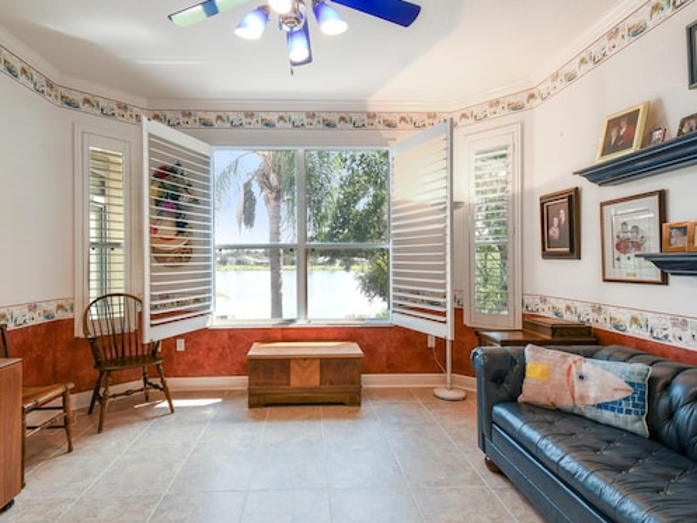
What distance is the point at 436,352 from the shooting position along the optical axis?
3931 millimetres

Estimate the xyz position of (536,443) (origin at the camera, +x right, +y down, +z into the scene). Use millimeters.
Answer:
(927, 910, 1934)

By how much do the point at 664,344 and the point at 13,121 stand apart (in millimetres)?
4572

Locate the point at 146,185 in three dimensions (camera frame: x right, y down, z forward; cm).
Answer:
(-164, -61, 293)

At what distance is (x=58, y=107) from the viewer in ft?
10.0

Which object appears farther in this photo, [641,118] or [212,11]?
[641,118]

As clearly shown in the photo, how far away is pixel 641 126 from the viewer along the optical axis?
7.77ft

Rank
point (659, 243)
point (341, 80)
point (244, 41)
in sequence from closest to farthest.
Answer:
1. point (659, 243)
2. point (244, 41)
3. point (341, 80)

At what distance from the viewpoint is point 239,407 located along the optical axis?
10.8 feet

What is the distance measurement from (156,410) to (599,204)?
12.7 feet

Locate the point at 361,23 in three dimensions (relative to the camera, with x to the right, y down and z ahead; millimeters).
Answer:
(75, -1625, 2592)

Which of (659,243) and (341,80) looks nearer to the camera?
(659,243)

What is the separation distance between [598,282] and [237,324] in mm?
3128

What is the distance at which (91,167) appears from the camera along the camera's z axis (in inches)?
128

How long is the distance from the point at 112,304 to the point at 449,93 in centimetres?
376

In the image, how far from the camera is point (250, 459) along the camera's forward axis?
7.96 feet

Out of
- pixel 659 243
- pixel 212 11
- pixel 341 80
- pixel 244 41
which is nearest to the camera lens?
pixel 212 11

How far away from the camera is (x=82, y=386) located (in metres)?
3.20

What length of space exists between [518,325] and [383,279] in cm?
133

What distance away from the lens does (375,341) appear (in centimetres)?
390

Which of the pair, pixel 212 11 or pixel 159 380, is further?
pixel 159 380

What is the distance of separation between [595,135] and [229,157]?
3.17m

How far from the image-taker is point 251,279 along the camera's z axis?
3.90 m
